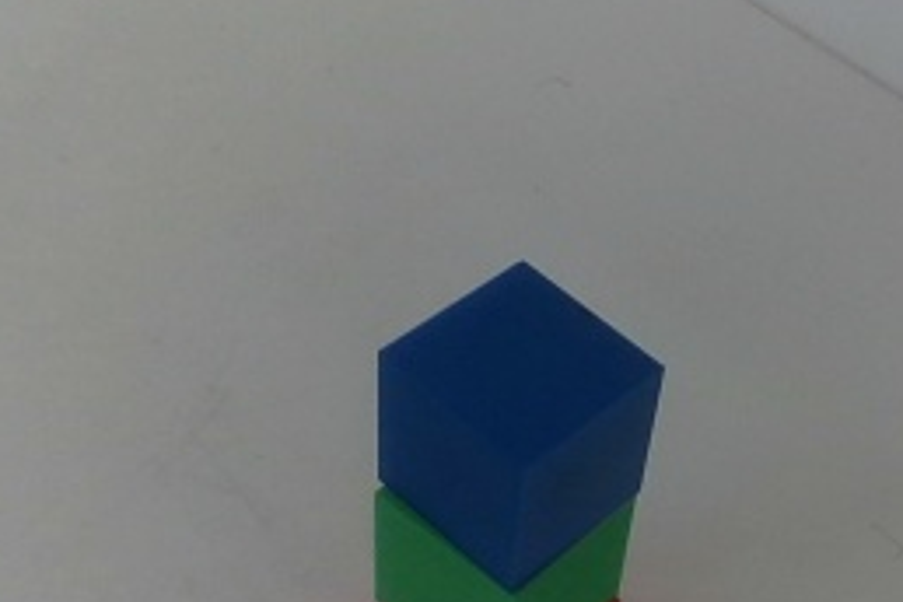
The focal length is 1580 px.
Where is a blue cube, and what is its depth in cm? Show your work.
Position in the image: (519, 390)
Opposite edges: (426, 516), (600, 320)
Size in the image = √((600 − 426)² + (516 − 320)²) = 262 px
True size ≈ 6.8 cm
Depth = focal length × true size ÷ size in the image = 1580 × 6.8 ÷ 262 = 41.0 cm
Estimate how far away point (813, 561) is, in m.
0.544
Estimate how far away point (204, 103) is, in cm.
63.6
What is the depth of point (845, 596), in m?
0.538
